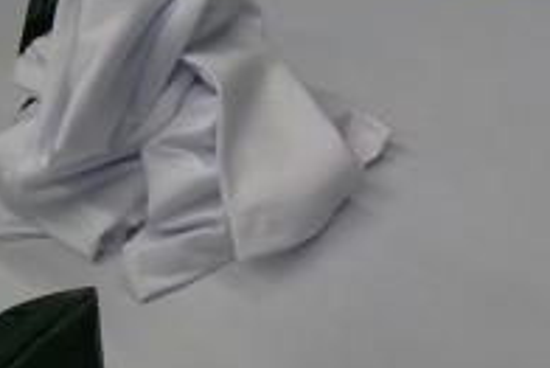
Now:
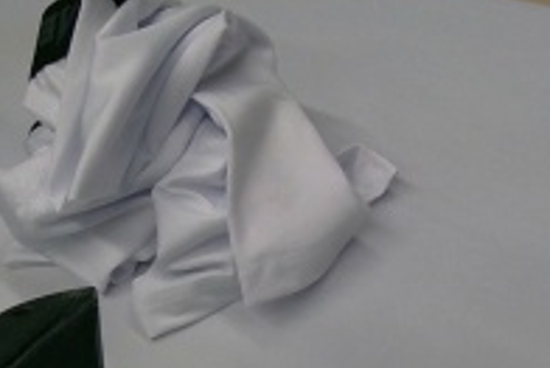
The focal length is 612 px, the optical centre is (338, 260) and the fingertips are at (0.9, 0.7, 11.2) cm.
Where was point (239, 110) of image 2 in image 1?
[230, 70]
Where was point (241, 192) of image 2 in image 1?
[232, 148]
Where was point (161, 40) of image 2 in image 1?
out of view
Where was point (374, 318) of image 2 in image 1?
[371, 273]
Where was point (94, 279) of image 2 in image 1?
[83, 246]
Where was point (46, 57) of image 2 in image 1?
[34, 31]
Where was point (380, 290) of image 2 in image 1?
[376, 246]
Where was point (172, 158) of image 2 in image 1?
[163, 120]
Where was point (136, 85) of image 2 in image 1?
[123, 42]
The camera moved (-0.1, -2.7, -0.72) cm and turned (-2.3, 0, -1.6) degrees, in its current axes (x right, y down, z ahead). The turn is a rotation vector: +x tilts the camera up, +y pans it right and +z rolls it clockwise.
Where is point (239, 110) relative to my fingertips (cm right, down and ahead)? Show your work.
In image 1: (230, 70)
Lens distortion: small
Without the rotation = (230, 70) rotated by (2.3, 0, 1.6) degrees = (234, 40)
Shift in y = 40 - 110 = -70 px
Pixels from centre = 40 - 260 = -220 px
Depth = (focal length * move down - pixels from centre * move ahead) / shift = (612 * (-2.7) - (-220) * (-0.72)) / (-70) = (-1652.4 - 158.4) / (-70) = -1810.8 / (-70) = 25.9 cm
Right of the camera = (x - centre x) * depth / focal length = (239 - 338) * 25.9 / 612 = -4.2 cm
Down from the camera = (y - centre y) * depth / focal length = (110 - 260) * 25.9 / 612 = -6.3 cm
From the fingertips = (right, down, depth) - fingertips = (-4.2, -6.3, 25.9) - (0.9, 0.7, 11.2) = (-5.1, -7.0, 14.7) cm
Would closing now pinch that exact spot? no
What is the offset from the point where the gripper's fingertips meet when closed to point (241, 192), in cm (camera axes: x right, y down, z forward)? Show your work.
In image 1: (232, 148)
Lens distortion: small
Without the rotation = (232, 148) rotated by (2.3, 0, 1.6) degrees = (235, 119)
Shift in y = 119 - 192 = -73 px
Pixels from centre = 119 - 260 = -141 px
Depth = (focal length * move down - pixels from centre * move ahead) / shift = (612 * (-2.7) - (-141) * (-0.72)) / (-73) = (-1652.4 - 101.52) / (-73) = -1753.92 / (-73) = 24.0 cm
Right of the camera = (x - centre x) * depth / focal length = (241 - 338) * 24.0 / 612 = -3.8 cm
Down from the camera = (y - centre y) * depth / focal length = (192 - 260) * 24.0 / 612 = -2.7 cm
From the fingertips = (right, down, depth) - fingertips = (-3.8, -2.7, 24.0) - (0.9, 0.7, 11.2) = (-4.7, -3.4, 12.8) cm
Would closing now pinch that exact spot? no
